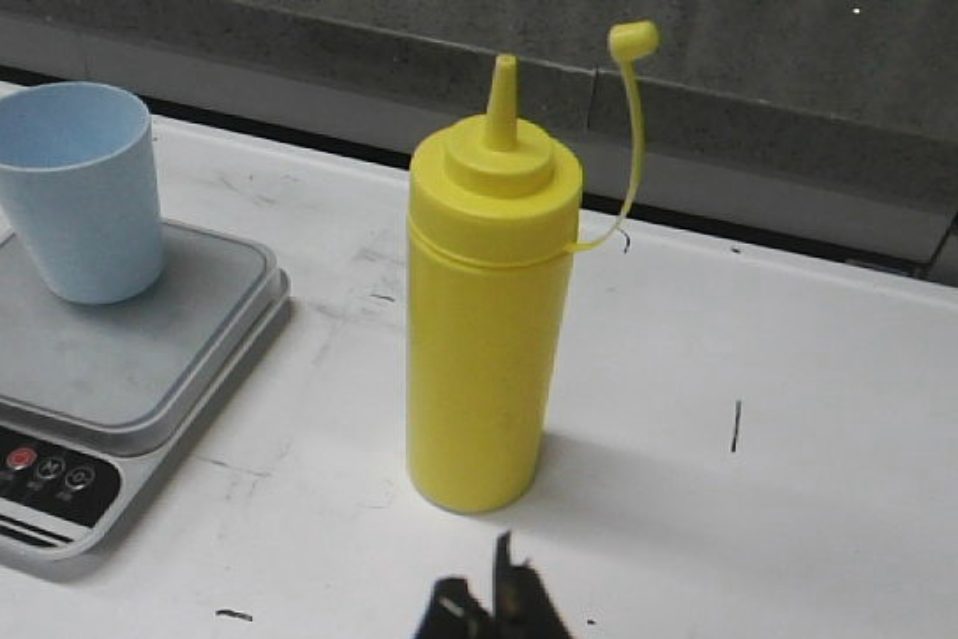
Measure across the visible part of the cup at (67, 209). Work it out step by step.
Physical size ~ 10.1 cm
Edges: (55, 83), (77, 303)
Apparent size = sqrt((77 - 55)**2 + (303 - 83)**2) = 221 px
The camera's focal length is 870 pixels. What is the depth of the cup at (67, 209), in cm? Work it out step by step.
Depth = focal length * physical size / apparent size = 870 * 10.1 / 221 = 39.8 cm
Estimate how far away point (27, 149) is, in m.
0.403
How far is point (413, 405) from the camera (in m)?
0.373
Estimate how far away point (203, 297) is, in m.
0.437
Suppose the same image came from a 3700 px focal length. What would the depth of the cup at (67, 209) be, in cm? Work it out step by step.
Depth = focal length * physical size / apparent size = 3700 * 10.1 / 221 = 169.1 cm
